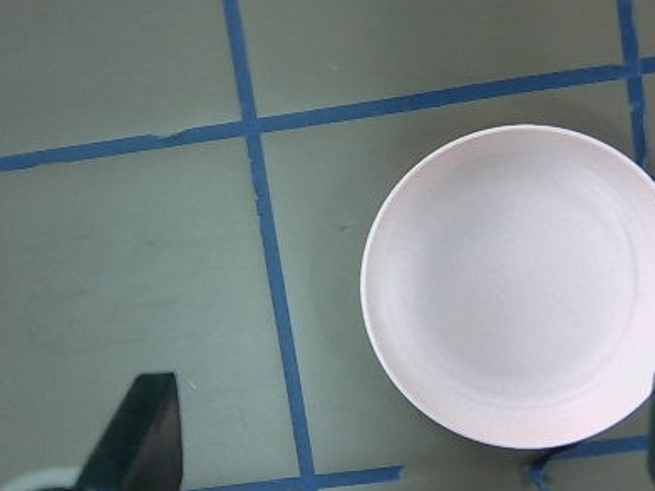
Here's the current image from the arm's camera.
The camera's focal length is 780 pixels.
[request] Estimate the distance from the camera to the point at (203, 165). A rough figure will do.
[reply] About 50 cm
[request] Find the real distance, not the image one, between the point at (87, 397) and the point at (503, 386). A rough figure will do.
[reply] About 27 cm
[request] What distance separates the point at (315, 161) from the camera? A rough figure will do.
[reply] About 49 cm
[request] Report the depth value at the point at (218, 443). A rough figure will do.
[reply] About 53 cm
